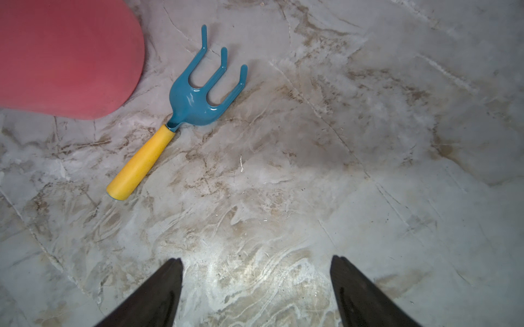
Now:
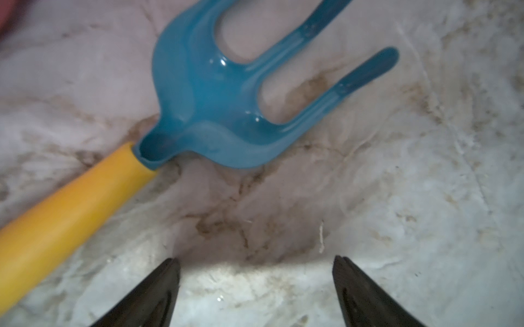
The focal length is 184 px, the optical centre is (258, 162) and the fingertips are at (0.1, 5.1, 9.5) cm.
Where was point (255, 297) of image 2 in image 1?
[210, 192]
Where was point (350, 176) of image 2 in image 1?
[253, 132]
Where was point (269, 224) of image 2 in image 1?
[215, 156]
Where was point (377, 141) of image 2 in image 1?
[266, 115]
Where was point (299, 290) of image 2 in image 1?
[231, 191]
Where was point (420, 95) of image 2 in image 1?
[287, 90]
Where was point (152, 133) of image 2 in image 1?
[170, 119]
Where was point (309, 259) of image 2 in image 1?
[235, 174]
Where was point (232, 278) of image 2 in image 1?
[199, 181]
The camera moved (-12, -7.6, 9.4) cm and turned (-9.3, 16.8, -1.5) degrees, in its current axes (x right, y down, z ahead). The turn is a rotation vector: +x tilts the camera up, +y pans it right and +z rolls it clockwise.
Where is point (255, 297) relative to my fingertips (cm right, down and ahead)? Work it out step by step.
Same point in image 1: (210, 192)
Lens distortion: small
Without the rotation = (210, 192) rotated by (9.3, -16.8, 1.5) degrees = (146, 161)
Disparity in y = 161 - 297 = -136 px
Pixels from centre = 161 - 162 = -1 px
Depth = (focal length * move down - pixels from centre * move ahead) / disparity = (184 * (-7.6) - (-1) * 9.4) / (-136) = (-1398.4 - (-9.4)) / (-136) = -1389 / (-136) = 10.2 cm
Right of the camera ≈ -0.1 cm
Down from the camera ≈ 7.0 cm
Offset = (right, down, depth) - fingertips = (-0.1, 7.0, 10.2) - (0.1, 5.1, 9.5) = (-0.2, 1.9, 0.7) cm
Between the fingers? no
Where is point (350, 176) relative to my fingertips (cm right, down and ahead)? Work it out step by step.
Same point in image 1: (253, 132)
Lens distortion: small
Without the rotation = (253, 132) rotated by (9.3, -16.8, 1.5) degrees = (197, 97)
Disparity in x = 197 - 350 = -153 px
Pixels from centre = 197 - 258 = -61 px
Depth = (focal length * move right - pixels from centre * move ahead) / disparity = (184 * (-12) - (-61) * 9.4) / (-153) = (-2208 - (-573.4)) / (-153) = -1634.6 / (-153) = 10.7 cm
Right of the camera = (x - centre x) * depth / focal length = (350 - 258) * 10.7 / 184 = 5.3 cm
Down from the camera = (y - centre y) * depth / focal length = (176 - 162) * 10.7 / 184 = 0.8 cm
Offset = (right, down, depth) - fingertips = (5.3, 0.8, 10.7) - (0.1, 5.1, 9.5) = (5.2, -4.3, 1.2) cm
Between the fingers? no
